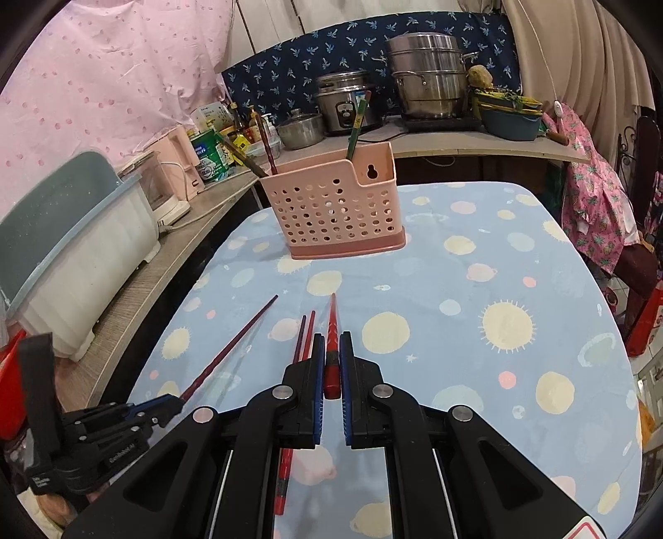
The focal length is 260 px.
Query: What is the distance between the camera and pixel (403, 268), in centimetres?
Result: I'd estimate 33.8 centimetres.
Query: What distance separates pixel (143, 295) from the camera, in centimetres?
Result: About 35.9 centimetres.
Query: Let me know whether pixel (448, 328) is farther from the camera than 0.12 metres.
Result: yes
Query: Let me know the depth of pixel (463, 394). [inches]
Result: That's 7.8 inches.
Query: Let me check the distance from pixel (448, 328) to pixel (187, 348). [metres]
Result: The distance is about 0.357 metres.
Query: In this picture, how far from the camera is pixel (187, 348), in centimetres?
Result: 33.2 centimetres, roughly.
